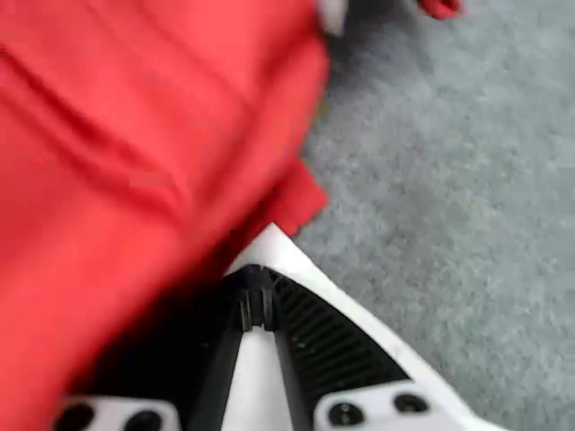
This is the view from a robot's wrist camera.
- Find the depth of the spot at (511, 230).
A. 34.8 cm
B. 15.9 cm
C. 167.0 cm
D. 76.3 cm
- B. 15.9 cm
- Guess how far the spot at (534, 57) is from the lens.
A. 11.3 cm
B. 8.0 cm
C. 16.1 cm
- C. 16.1 cm
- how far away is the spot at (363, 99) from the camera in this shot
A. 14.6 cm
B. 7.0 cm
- A. 14.6 cm
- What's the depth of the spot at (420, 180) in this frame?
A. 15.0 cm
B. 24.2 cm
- A. 15.0 cm
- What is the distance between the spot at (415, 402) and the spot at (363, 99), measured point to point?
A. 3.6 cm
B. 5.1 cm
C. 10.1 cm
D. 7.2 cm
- C. 10.1 cm
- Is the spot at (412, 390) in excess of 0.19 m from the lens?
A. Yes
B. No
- B. No
